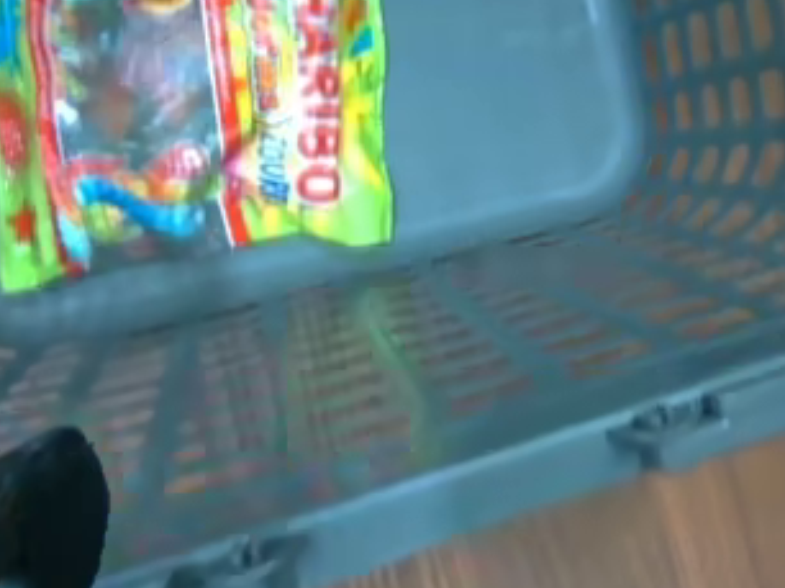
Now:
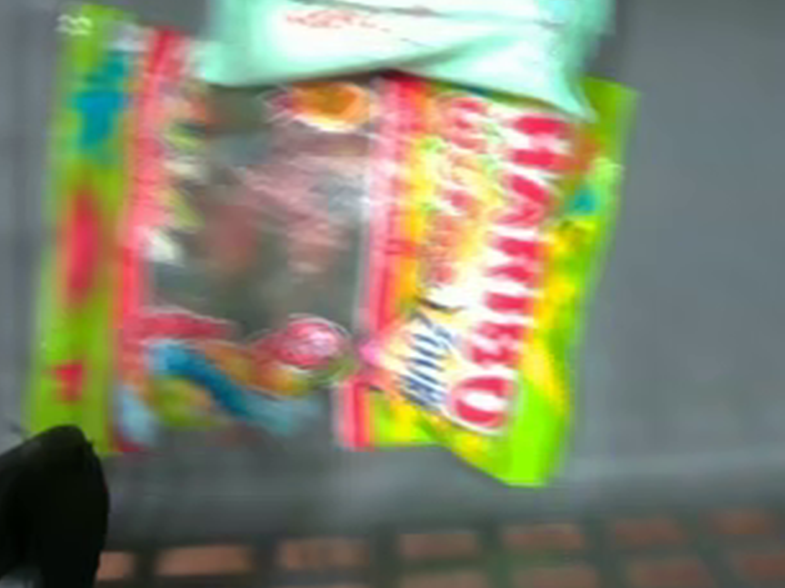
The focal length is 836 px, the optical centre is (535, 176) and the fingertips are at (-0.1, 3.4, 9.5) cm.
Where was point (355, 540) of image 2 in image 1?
[252, 312]
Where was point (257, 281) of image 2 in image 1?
[140, 126]
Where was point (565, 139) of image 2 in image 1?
out of view
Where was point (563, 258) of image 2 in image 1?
[354, 80]
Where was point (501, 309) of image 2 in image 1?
[316, 116]
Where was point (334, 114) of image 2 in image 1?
[168, 4]
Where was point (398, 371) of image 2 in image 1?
[255, 174]
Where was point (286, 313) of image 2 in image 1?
[165, 143]
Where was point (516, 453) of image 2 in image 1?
[353, 219]
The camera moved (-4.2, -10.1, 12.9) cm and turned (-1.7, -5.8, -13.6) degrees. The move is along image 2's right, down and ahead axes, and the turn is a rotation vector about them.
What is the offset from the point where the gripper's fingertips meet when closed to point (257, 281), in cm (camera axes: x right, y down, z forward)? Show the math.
In image 1: (140, 126)
Lens distortion: small
Corrected for the turn = (140, 126) rotated by (1.7, 5.8, 13.6) degrees = (262, 25)
Shift in y = 25 - 281 = -256 px
Pixels from centre = 25 - 176 = -151 px
Depth = (focal length × move down - pixels from centre × move ahead) / shift = (836 × (-10.1) - (-151) × 12.9) / (-256) = (-8443.6 - (-1947.9)) / (-256) = -6495.7 / (-256) = 25.4 cm
Right of the camera = (x - centre x) × depth / focal length = (257 - 535) × 25.4 / 836 = -8.4 cm
Down from the camera = (y - centre y) × depth / focal length = (281 - 176) × 25.4 / 836 = 3.2 cm
Offset = (right, down, depth) - fingertips = (-8.4, 3.2, 25.4) - (-0.1, 3.4, 9.5) = (-8.3, -0.2, 15.9) cm
If I closed now, would that point be between the fingertips? no
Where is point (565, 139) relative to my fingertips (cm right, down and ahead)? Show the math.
In image 1: out of view, so can't triangulate
Estimated depth ≈ 27.3 cm
Right of the camera = (x - centre x) × depth / focal length = (565 - 535) × 27.3 / 836 = 1.0 cm
Down from the camera = (y - centre y) × depth / focal length = (139 - 176) × 27.3 / 836 = -1.2 cm
Offset = (right, down, depth) - fingertips = (1.0, -1.2, 27.3) - (-0.1, 3.4, 9.5) = (1.1, -4.6, 17.8) cm
If I closed now, would that point be between the fingertips? no
